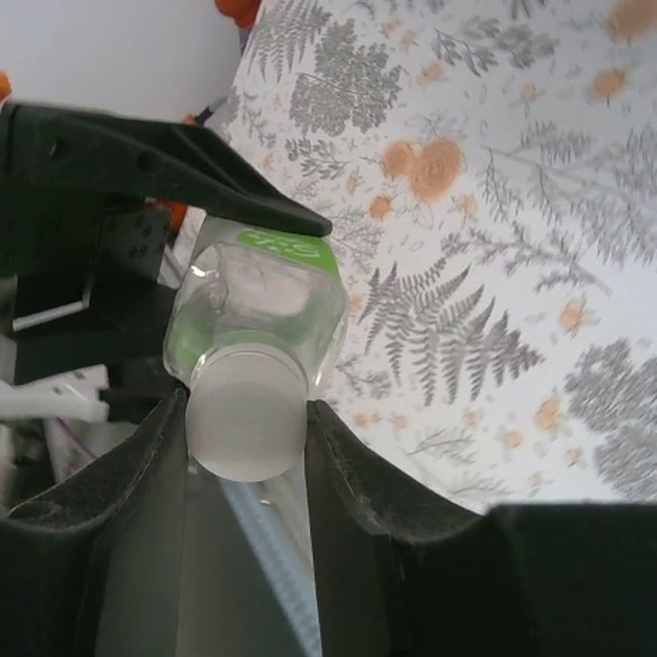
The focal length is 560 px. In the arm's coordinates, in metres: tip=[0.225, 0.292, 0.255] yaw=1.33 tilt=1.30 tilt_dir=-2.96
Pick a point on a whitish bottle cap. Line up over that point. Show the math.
Whitish bottle cap: at (242, 404)
Going straight down, the gripper lands at: (645, 433)
Offset right in the image ≈ 0.011 m (measured in the arm's xy plane; from this camera angle, the point appears left of the landing spot)
Offset up in the image ≈ 0.000 m
Image right, in the arm's axes = (cos(yaw), sin(yaw)) = (cos(1.33), sin(1.33)) = (0.238, 0.971)
Image up, in the arm's axes = (-sin(yaw), cos(yaw)) = (-0.971, 0.238)
Move = offset right * image right + offset up * image up = 0.011 * (0.238, 0.971) + 0.000 * (-0.971, 0.238) = (0.003, 0.011) m
Goal = tip + move = (0.225, 0.292) + (0.003, 0.011) = (0.228, 0.303) m
Distance to move = sqrt(0.003^2 + 0.011^2) = 0.011 m
Lined up before moving (within 0.02 m)? 0.011 < 0.02, so yes
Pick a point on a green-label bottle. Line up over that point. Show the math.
Green-label bottle: at (268, 290)
Going straight down, the gripper lands at: (645, 433)
Offset right in the image ≈ -0.011 m
Offset up in the image ≈ 0.037 m
Image right, in the arm's axes = (cos(yaw), sin(yaw)) = (cos(1.33), sin(1.33)) = (0.238, 0.971)
Image up, in the arm's axes = (-sin(yaw), cos(yaw)) = (-0.971, 0.238)
Move = offset right * image right + offset up * image up = -0.011 * (0.238, 0.971) + 0.037 * (-0.971, 0.238) = (-0.039, -0.002) m
Goal = tip + move = (0.225, 0.292) + (-0.039, -0.002) = (0.186, 0.290) m
Distance to move = sqrt((-0.039)^2 + (-0.002)^2) = 0.039 m
Lined up before moving (within 0.02 m)? 0.039 >= 0.02, so no
